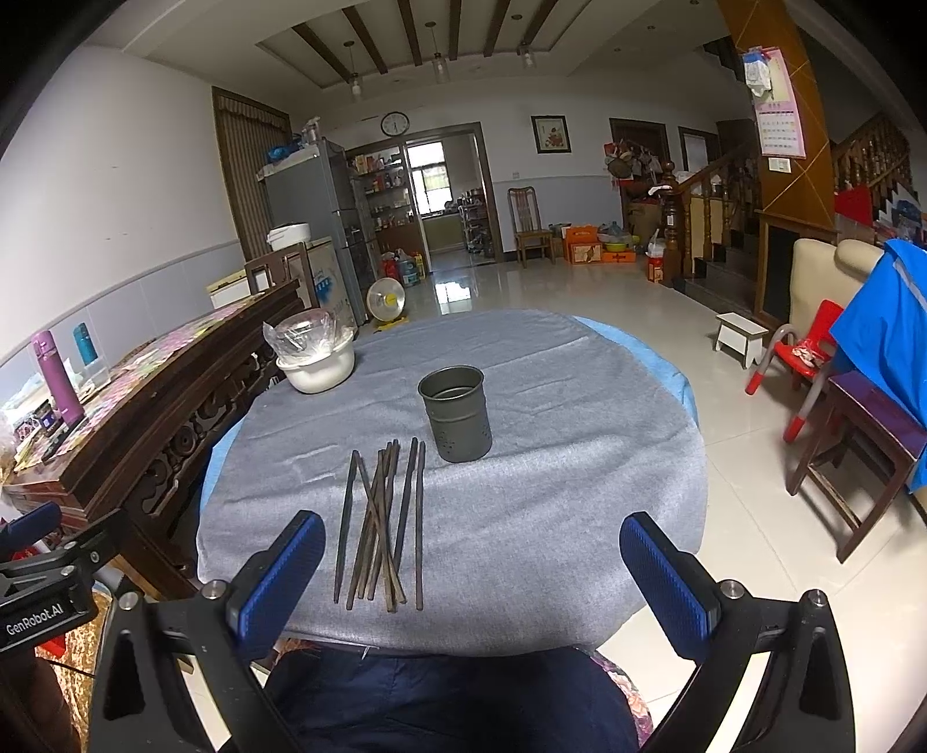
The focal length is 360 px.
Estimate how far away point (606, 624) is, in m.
0.26
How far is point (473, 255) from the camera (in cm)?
480.0
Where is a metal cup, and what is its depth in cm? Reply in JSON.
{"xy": [456, 415], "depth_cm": 40.9}
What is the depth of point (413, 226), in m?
4.16
